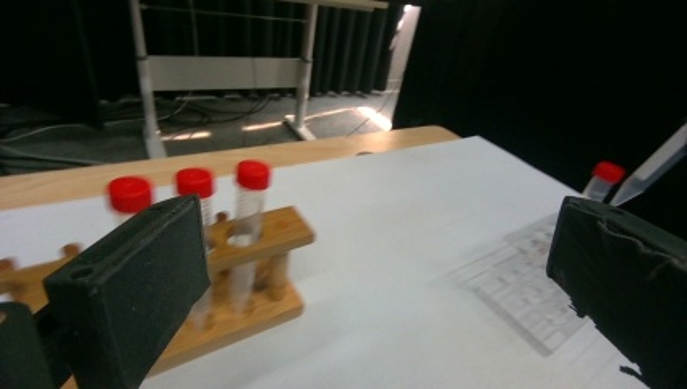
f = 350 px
### distance camera the surface at column 269, row 227
Roughly is fine. Write numbers in words.
Twenty-four centimetres.

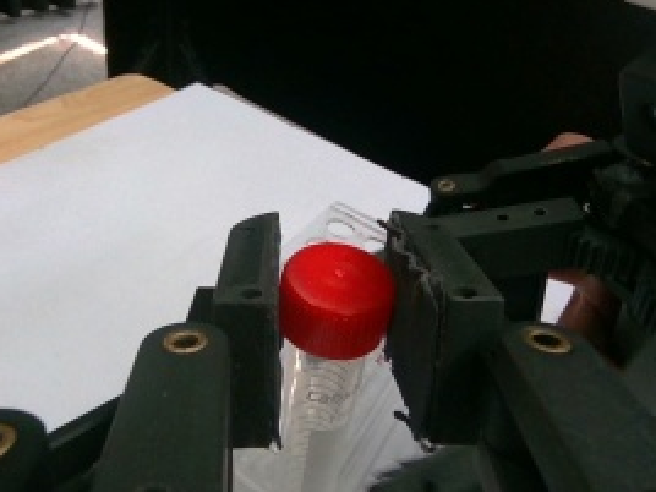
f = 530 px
### distance camera the surface at column 493, row 128
Roughly is fine. Write numbers in words.
One hundred nine centimetres.

